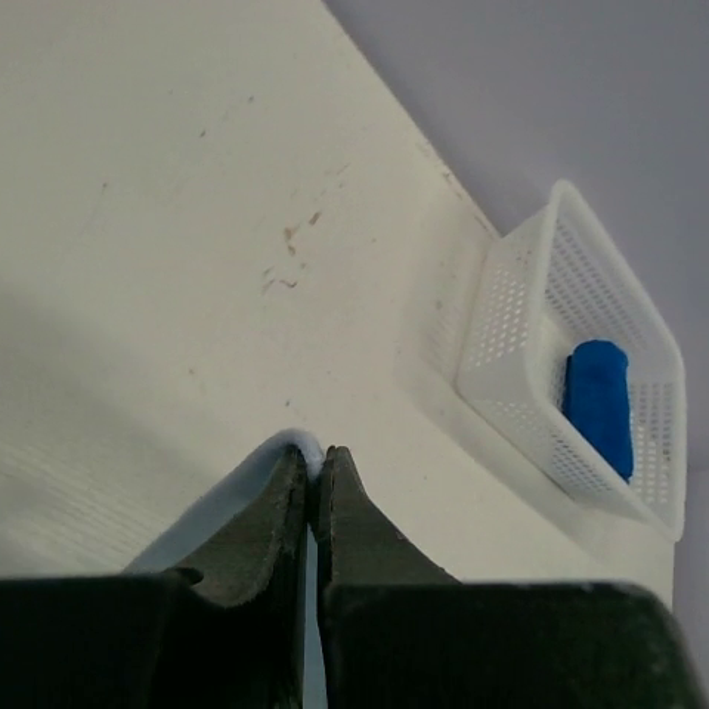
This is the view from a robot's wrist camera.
Operator: will need to grip the white perforated basket seen at <559, 288>, how wide is it
I need it in centimeters.
Robot: 36.6
Operator: Depth estimate for the white perforated basket seen at <559, 288>, please. I need it in centimeters.
Robot: 68.4
